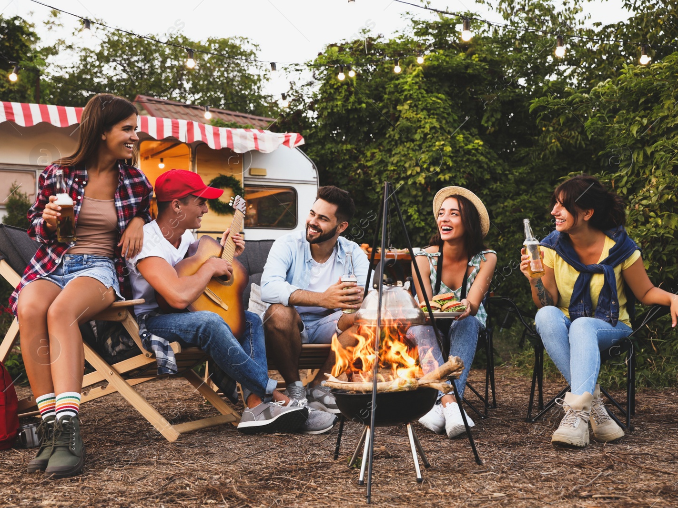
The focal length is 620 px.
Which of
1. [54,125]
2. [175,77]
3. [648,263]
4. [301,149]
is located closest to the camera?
[648,263]

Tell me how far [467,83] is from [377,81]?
1.47 m

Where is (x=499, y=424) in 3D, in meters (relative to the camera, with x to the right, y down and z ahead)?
(0.88, 0.94, 3.45)

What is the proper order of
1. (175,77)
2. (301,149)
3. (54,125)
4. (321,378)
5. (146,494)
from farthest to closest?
(175,77), (301,149), (54,125), (321,378), (146,494)

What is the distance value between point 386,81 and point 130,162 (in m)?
7.90

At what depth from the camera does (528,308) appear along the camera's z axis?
7.44m

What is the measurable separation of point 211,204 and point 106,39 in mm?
20883

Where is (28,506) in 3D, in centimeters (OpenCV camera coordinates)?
(-104, 85, 209)

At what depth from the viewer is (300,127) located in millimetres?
11398

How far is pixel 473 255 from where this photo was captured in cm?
372

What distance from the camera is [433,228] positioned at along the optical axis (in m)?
9.39

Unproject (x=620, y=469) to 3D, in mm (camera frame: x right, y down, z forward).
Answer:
(1100, 843, 2459)

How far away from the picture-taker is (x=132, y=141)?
303 cm

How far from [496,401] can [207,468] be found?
2297 mm

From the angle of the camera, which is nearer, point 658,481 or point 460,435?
point 658,481

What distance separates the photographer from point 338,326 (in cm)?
297

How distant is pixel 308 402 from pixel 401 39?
8664 millimetres

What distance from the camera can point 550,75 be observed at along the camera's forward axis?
402 inches

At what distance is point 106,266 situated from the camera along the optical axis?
9.77 feet

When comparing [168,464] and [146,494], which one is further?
[168,464]

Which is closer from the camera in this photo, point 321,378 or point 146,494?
point 146,494

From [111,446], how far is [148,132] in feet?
18.7

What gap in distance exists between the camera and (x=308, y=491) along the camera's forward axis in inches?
88.1
